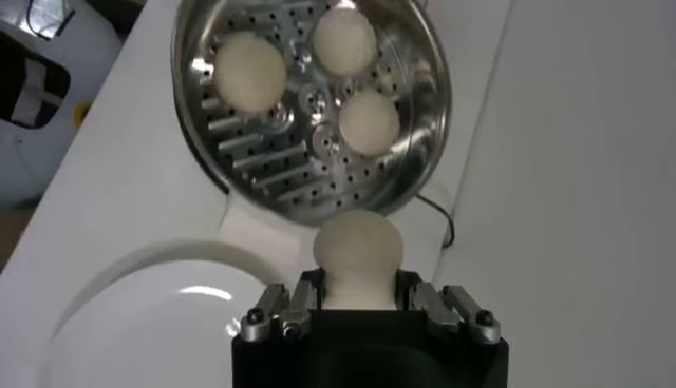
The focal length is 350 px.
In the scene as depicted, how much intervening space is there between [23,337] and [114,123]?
0.917 ft

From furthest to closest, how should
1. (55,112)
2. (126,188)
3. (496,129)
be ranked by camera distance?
(55,112)
(496,129)
(126,188)

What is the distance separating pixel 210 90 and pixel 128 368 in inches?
14.60

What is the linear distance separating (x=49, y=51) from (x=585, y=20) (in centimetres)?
114.6

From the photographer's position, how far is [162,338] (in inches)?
18.12

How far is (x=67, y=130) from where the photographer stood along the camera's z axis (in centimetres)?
84.4

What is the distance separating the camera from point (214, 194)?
50.1 centimetres

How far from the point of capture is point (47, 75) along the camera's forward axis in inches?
31.99

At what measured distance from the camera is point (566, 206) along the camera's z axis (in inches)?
18.51

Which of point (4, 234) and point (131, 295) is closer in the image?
point (131, 295)

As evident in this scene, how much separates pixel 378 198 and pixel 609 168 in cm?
30.7

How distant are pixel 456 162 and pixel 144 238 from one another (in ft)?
1.80

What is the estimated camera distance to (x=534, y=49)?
2.123ft

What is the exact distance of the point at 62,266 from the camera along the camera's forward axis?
1.399ft

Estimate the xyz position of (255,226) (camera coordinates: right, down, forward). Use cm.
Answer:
(-8.3, 2.9, 32.9)

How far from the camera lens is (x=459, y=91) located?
69.1 cm

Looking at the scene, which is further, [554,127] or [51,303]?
[554,127]

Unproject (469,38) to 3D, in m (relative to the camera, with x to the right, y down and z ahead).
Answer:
(0.262, -0.324, 0.708)

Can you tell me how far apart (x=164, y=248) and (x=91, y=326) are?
0.12 meters

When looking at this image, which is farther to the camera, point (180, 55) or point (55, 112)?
point (55, 112)

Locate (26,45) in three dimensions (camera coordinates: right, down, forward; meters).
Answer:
(-0.718, -0.341, 0.784)

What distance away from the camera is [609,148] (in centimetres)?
45.0

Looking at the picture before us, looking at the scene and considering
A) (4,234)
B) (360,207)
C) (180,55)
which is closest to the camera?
(180,55)
